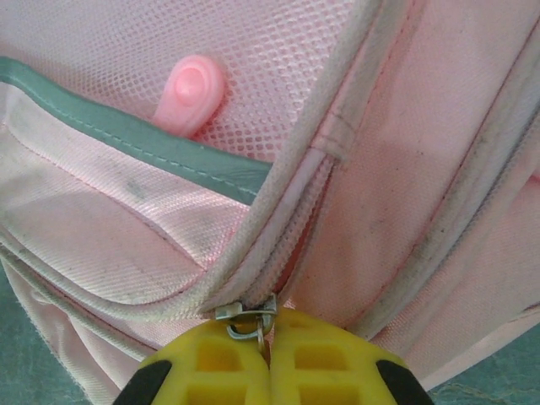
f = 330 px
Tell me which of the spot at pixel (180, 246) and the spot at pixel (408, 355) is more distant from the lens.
The spot at pixel (408, 355)
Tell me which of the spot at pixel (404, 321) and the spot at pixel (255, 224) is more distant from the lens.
The spot at pixel (404, 321)
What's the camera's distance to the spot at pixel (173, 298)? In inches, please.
About 3.3 in
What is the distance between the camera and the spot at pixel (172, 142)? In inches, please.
About 3.3 in
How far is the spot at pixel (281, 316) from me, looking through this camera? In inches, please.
About 3.3 in
